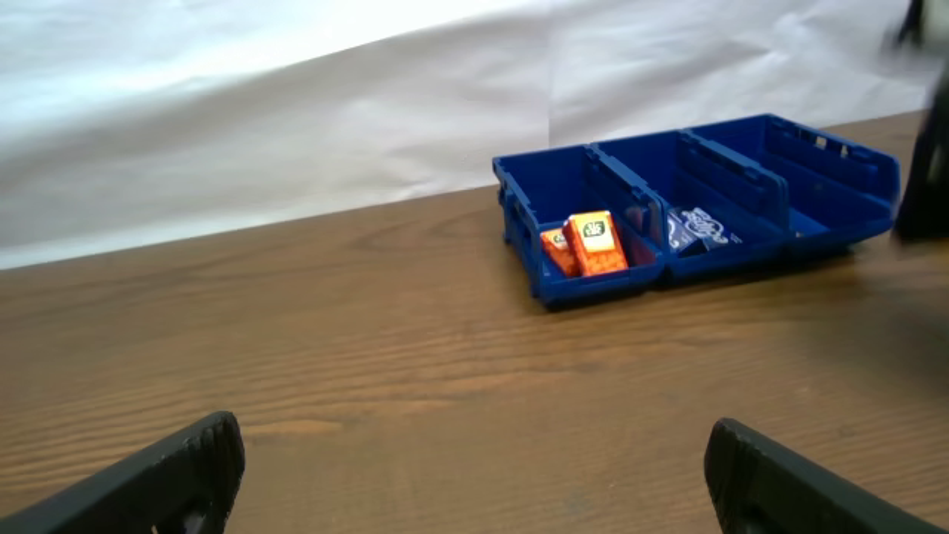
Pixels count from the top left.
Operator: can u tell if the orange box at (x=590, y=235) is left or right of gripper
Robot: right
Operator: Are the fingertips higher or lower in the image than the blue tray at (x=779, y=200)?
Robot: lower
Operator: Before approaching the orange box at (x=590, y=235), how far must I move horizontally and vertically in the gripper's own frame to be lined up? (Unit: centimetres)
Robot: right: 8.4 / down: 7.8
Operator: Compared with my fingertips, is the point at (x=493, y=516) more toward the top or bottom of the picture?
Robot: bottom
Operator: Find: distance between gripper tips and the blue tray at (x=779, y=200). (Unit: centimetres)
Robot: 37.7
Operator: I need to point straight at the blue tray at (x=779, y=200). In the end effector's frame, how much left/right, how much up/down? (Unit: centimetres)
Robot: right: 22.5 / down: 4.4
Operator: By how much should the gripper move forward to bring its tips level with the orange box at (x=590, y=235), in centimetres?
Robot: 30.1
